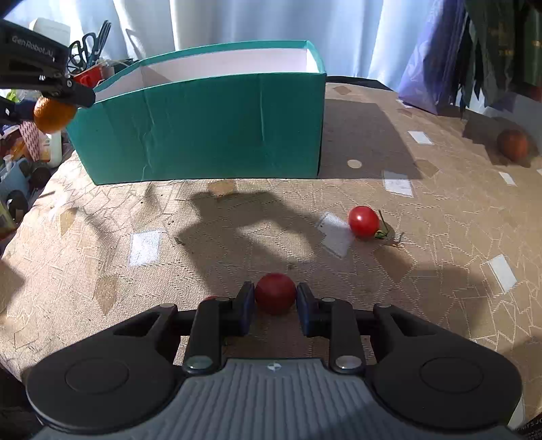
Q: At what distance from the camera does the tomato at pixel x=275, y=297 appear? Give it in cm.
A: Somewhere near 13.6 centimetres.
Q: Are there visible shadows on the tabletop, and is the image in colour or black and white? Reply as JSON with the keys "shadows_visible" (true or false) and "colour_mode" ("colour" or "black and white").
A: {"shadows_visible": true, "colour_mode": "colour"}
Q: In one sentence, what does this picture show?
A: A black gripper is positioned around a small red tomato on a patterned tan tabletop, with another tomato with a green stem nearby and a green box with a pale interior behind them.
